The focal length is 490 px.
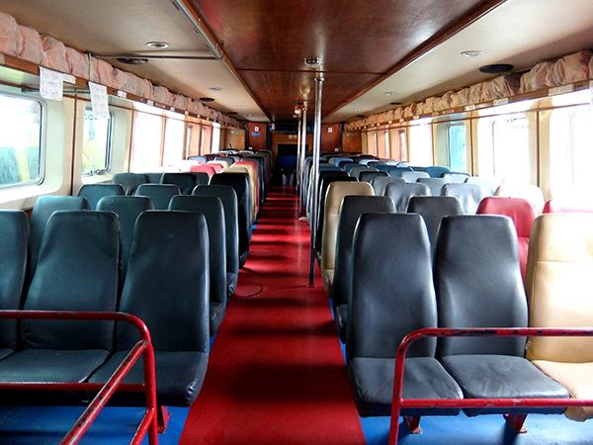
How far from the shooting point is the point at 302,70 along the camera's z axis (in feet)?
19.9

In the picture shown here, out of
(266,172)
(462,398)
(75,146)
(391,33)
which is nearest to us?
(462,398)

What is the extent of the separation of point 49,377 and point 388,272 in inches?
64.4

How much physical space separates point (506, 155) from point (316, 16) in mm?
4360

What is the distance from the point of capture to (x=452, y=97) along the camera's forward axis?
7.16m

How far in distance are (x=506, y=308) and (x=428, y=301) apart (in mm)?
408

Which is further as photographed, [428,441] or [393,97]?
[393,97]

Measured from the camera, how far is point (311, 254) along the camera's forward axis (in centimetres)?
514

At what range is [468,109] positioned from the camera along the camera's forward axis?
630 cm

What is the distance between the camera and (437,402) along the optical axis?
182 cm

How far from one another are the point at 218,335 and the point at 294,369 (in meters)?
0.79

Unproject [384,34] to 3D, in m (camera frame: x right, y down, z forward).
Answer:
(0.73, -1.55, 4.00)

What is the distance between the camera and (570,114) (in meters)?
5.16

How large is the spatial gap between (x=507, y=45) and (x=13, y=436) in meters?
4.42

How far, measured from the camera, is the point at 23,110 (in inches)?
181

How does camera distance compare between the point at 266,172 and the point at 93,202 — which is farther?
the point at 266,172

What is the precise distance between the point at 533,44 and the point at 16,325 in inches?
168

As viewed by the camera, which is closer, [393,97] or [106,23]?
[106,23]

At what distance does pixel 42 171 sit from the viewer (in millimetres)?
4906

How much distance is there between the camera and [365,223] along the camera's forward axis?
2516mm

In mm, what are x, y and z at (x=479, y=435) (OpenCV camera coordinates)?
(929, 1080, 2467)

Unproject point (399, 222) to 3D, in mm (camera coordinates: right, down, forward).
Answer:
(537, 3, 2531)

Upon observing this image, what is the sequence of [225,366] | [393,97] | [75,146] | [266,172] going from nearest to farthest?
1. [225,366]
2. [75,146]
3. [393,97]
4. [266,172]
